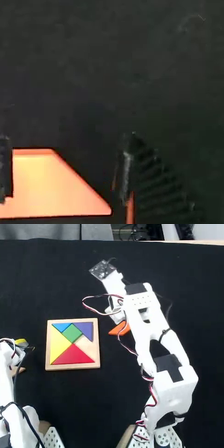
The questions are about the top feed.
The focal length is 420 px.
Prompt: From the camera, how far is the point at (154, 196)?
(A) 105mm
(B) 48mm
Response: (A) 105mm

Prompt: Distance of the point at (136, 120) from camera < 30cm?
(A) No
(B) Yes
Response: (B) Yes

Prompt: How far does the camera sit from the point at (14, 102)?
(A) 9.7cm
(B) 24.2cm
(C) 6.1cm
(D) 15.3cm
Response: (D) 15.3cm

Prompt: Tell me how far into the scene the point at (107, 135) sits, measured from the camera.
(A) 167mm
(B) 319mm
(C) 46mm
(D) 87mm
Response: (A) 167mm

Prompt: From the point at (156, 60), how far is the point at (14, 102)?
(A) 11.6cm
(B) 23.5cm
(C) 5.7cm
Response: (C) 5.7cm

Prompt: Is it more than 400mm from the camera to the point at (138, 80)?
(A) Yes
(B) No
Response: (B) No

